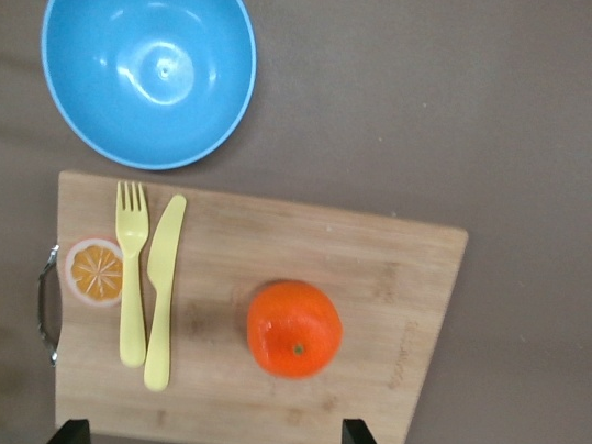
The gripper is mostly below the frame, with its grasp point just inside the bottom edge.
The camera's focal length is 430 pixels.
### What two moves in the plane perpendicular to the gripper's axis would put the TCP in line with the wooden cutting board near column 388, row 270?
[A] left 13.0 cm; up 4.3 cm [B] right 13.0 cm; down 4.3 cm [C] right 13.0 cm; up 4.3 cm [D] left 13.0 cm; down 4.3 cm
C

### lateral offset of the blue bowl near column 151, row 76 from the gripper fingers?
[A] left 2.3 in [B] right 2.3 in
A

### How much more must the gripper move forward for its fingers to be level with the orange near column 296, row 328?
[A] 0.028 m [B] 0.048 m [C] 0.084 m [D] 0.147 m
D

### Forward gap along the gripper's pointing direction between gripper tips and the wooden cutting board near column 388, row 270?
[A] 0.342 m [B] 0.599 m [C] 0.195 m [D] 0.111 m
C

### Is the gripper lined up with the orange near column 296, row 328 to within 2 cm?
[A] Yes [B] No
B

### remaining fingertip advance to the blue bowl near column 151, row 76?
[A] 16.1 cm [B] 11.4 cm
A

